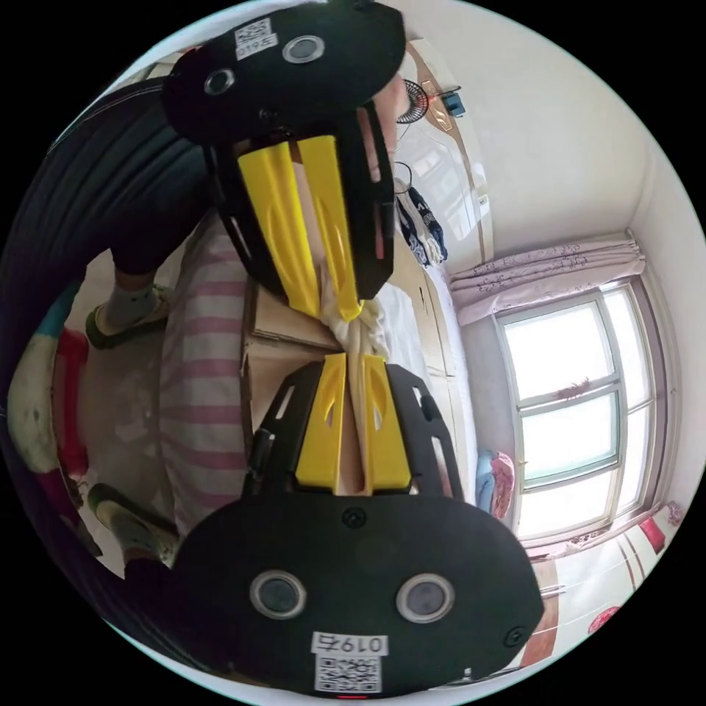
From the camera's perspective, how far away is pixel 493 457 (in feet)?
5.81

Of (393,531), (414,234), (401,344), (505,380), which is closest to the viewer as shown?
(393,531)

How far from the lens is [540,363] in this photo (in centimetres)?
211.9

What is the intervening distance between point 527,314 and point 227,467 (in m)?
3.35

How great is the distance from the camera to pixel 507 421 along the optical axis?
2086mm

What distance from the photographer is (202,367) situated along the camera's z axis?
0.584 feet

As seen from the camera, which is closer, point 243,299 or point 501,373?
point 243,299

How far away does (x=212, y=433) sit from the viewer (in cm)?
16.7

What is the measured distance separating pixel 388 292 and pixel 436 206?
5.964ft

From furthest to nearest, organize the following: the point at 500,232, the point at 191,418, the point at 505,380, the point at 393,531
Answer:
the point at 505,380 > the point at 500,232 > the point at 191,418 > the point at 393,531

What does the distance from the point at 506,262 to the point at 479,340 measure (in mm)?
1078

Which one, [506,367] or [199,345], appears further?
[506,367]

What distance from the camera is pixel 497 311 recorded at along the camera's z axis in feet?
7.25

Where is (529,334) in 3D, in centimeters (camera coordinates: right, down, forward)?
(241.7, -33.2, 224.4)

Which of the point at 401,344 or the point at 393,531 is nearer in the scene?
the point at 393,531

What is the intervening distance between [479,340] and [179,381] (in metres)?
2.89

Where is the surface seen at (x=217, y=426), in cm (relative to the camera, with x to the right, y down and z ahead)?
(-13.2, 6.6, 16.9)

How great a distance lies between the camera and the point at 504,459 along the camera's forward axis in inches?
65.74

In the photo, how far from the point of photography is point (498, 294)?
2103mm

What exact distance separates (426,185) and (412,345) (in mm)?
1677

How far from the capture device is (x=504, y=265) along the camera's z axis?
2.06m

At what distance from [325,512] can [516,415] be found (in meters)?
3.00

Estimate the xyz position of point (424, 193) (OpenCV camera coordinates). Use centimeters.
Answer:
(59.8, -138.9, 135.9)
